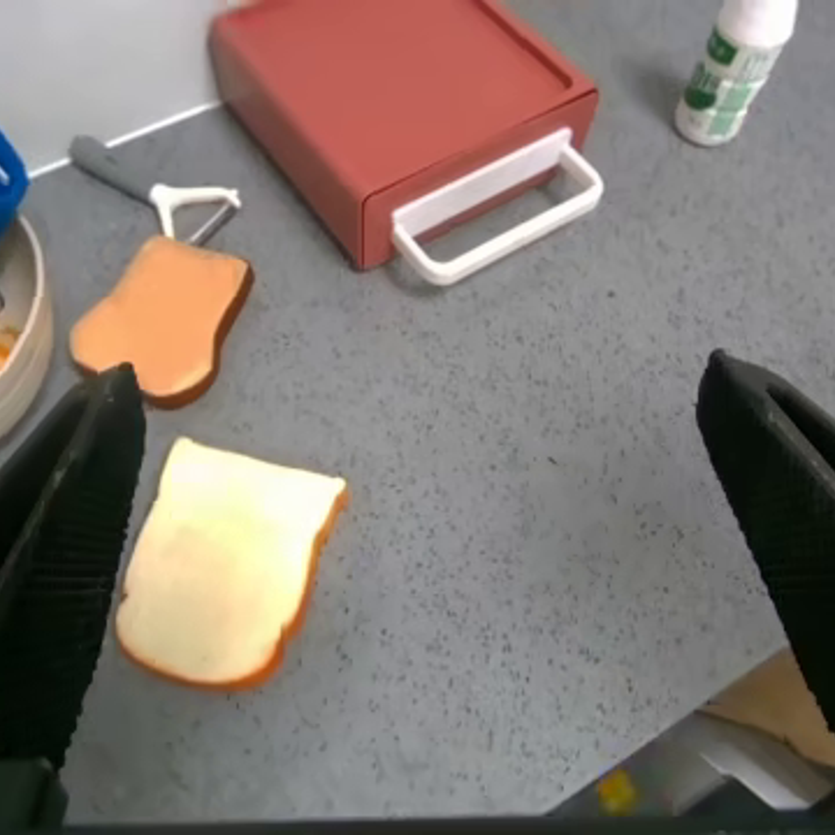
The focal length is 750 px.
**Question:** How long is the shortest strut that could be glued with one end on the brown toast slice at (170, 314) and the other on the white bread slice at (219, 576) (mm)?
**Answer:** 27

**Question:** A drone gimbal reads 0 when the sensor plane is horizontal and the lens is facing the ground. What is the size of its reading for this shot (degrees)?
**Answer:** 28

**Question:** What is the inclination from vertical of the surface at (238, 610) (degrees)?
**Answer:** 89

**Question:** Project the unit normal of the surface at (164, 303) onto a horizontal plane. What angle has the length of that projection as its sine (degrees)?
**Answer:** 2

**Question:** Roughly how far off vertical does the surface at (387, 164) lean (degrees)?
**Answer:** 77

